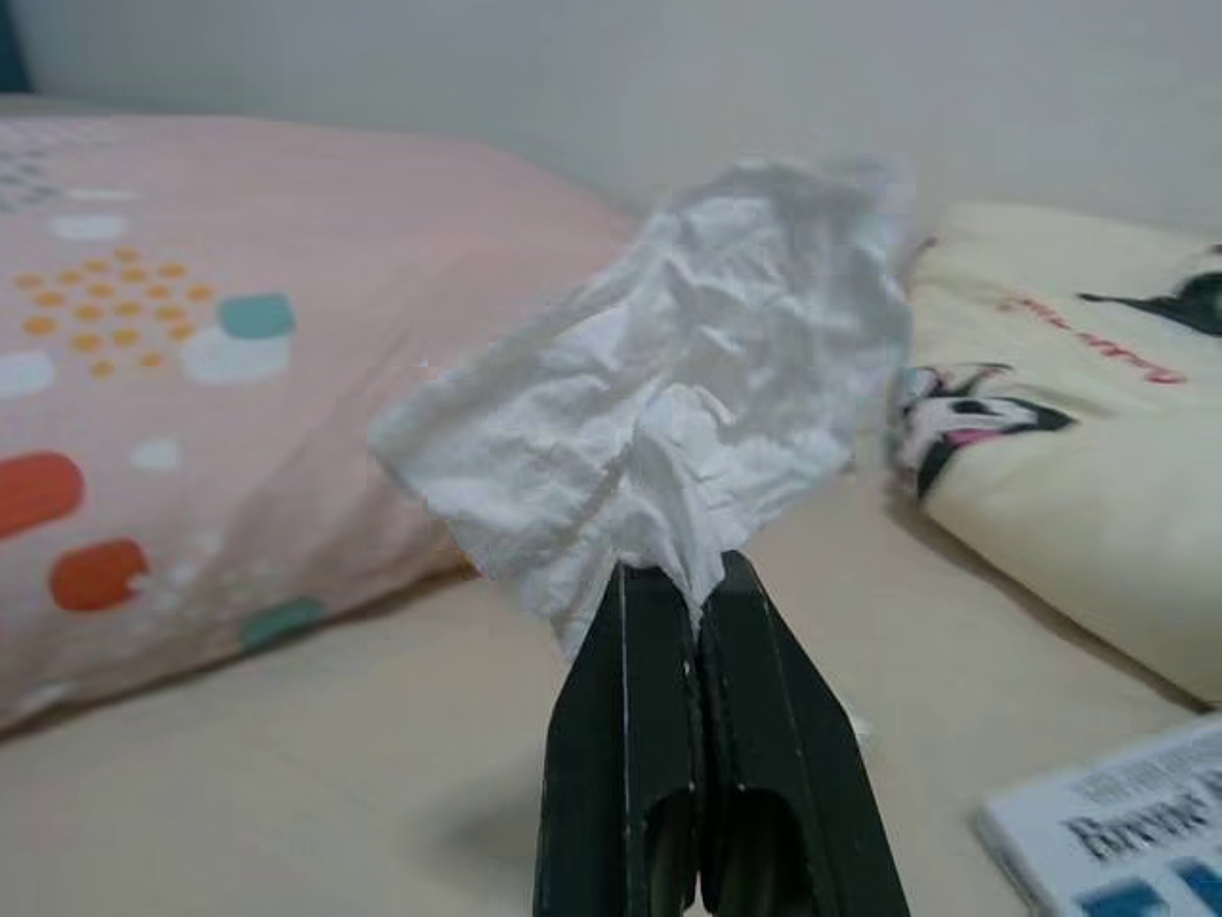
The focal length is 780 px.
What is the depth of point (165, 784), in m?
0.232
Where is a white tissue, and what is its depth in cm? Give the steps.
Pixel: (655, 419)
Endpoints: (475, 563), (886, 258)
Apparent size = sqrt((886 - 475)^2 + (563 - 258)^2) = 512 px
Real size: about 7.3 cm
Depth = focal length * real size / apparent size = 780 * 7.3 / 512 = 11.1 cm
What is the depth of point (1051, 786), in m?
0.255
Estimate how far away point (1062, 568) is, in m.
0.333
